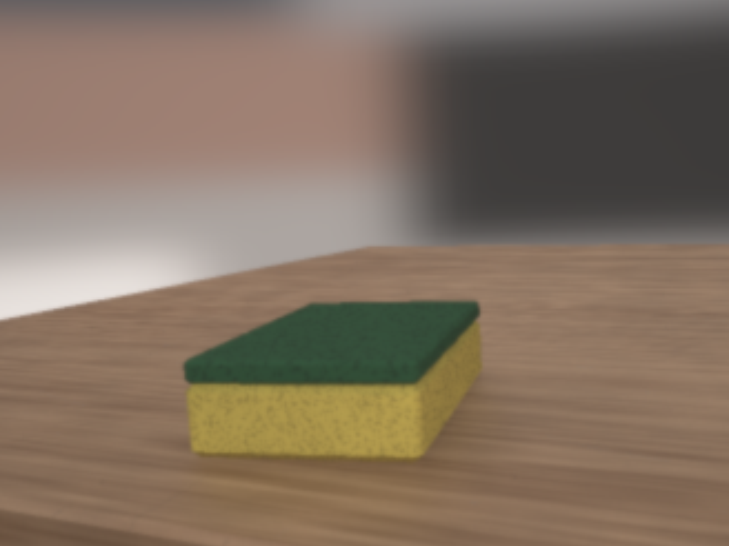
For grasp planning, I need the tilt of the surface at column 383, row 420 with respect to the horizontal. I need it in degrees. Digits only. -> 90
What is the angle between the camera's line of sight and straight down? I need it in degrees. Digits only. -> 84
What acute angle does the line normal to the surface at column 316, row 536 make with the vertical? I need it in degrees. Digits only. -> 0
